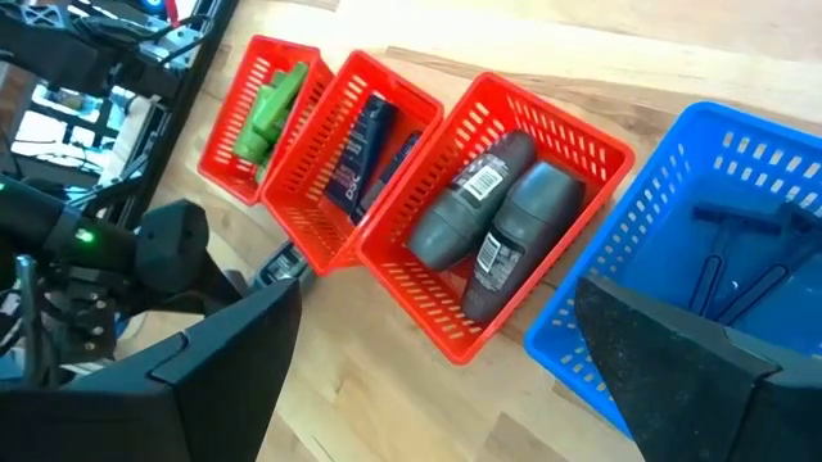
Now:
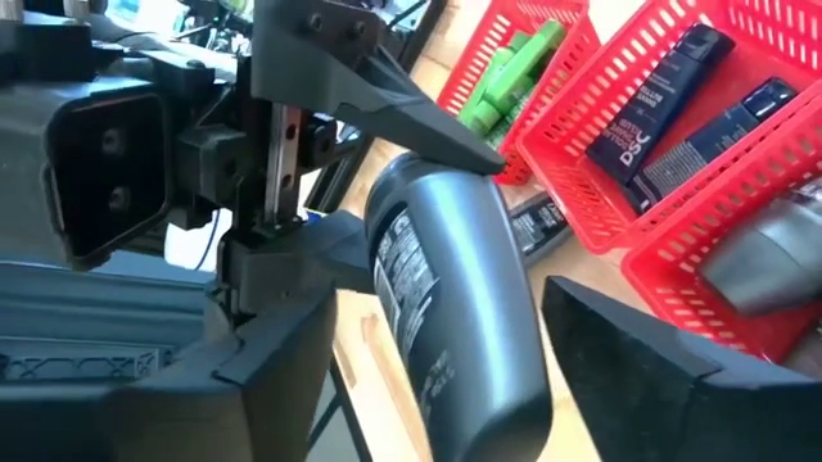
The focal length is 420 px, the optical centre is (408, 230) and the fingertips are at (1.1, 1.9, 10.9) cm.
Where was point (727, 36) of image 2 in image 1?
[392, 105]
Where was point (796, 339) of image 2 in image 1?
[468, 282]
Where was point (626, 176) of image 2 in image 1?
[351, 209]
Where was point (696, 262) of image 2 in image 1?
[406, 240]
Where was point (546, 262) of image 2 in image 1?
[319, 288]
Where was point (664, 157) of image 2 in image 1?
[370, 191]
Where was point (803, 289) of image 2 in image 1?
[462, 247]
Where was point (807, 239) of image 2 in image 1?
[457, 214]
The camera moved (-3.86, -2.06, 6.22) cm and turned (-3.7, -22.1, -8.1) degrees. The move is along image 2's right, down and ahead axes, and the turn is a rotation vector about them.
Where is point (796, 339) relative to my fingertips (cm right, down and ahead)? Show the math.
Same point in image 1: (468, 282)
Lens distortion: small
With the camera's turn undone = (468, 282) rotated by (3.7, 22.1, 8.1) degrees = (643, 281)
Shift in x = 643 - 796 = -153 px
Pixels from centre = 643 - 408 = 235 px
Depth = (focal length × move right - pixels from centre × move ahead) / shift = (420 × (-3.86) - 235 × 6.22) / (-153) = (-1621.2 - 1461.7) / (-153) = -3082.9 / (-153) = 20.1 cm
Right of the camera ≈ 18.8 cm
Down from the camera ≈ 5.3 cm
From the fingertips = (right, down, depth) - fingertips = (18.8, 5.3, 20.1) - (1.1, 1.9, 10.9) = (17.7, 3.4, 9.2) cm
Between the fingers? no
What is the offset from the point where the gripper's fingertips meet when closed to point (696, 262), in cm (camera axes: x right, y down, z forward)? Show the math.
Same point in image 1: (406, 240)
Lens distortion: small
With the camera's turn undone = (406, 240) rotated by (3.7, 22.1, 8.1) degrees = (576, 224)
Shift in x = 576 - 696 = -120 px
Pixels from centre = 576 - 408 = 168 px
Depth = (focal length × move right - pixels from centre × move ahead) / shift = (420 × (-3.86) - 168 × 6.22) / (-120) = (-1621.2 - 1044.96) / (-120) = -2666.16 / (-120) = 22.2 cm
Right of the camera ≈ 15.4 cm
Down from the camera ≈ 1.7 cm
From the fingertips = (right, down, depth) - fingertips = (15.4, 1.7, 22.2) - (1.1, 1.9, 10.9) = (14.3, -0.2, 11.3) cm
Between the fingers? no
